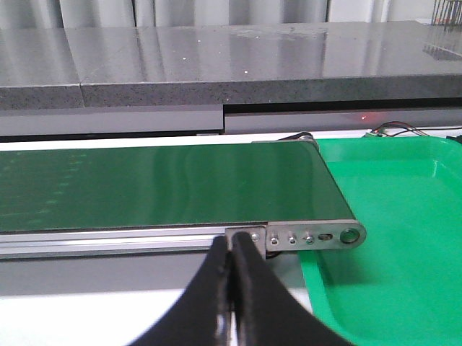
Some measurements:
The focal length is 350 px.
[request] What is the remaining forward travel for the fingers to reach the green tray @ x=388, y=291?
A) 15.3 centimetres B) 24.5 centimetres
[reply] A)
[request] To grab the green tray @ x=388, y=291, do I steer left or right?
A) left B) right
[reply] B)
